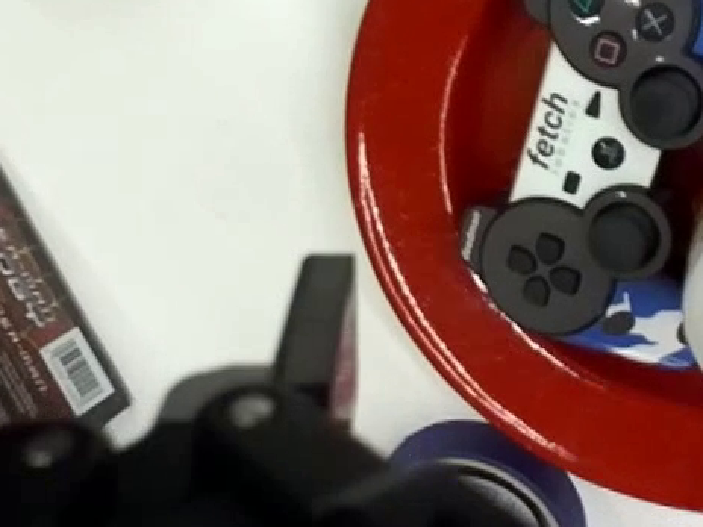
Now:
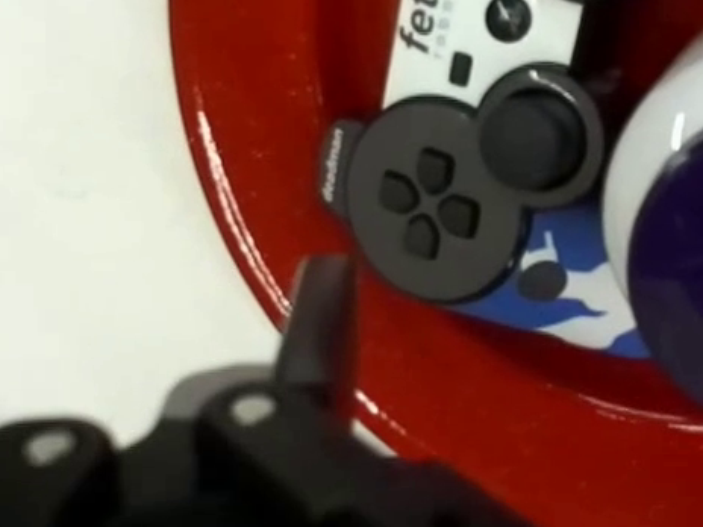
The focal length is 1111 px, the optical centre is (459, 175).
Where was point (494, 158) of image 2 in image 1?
[598, 249]
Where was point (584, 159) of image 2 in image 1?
[657, 251]
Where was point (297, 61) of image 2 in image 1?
[434, 149]
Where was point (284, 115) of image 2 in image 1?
[424, 190]
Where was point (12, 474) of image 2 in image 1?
on the gripper
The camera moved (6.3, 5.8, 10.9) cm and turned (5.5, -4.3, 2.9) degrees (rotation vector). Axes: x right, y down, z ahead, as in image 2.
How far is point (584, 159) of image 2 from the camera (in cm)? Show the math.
Match in image 1: (657, 251)
Lens distortion: small
Corrected for the turn = (657, 251) rotated by (-5.5, 4.3, -2.9) degrees = (754, 349)
Disparity in y = 349 - 159 = 190 px
Pixels from centre = 349 - 175 = 174 px
Depth = (focal length · move down - pixels from centre · move ahead) / disparity = (1111 · 5.8 - 174 · 10.9) / 190 = (6443.8 - 1896.6) / 190 = 4547.2 / 190 = 23.9 cm
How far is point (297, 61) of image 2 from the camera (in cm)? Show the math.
Match in image 1: (434, 149)
Lens distortion: small
Corrected for the turn = (434, 149) rotated by (-5.5, 4.3, -2.9) degrees = (519, 255)
Disparity in x = 519 - 297 = 222 px
Pixels from centre = 519 - 459 = 60 px
Depth = (focal length · move right - pixels from centre · move ahead) / disparity = (1111 · 6.3 - 60 · 10.9) / 222 = (6999.3 - 654) / 222 = 6345.3 / 222 = 28.6 cm
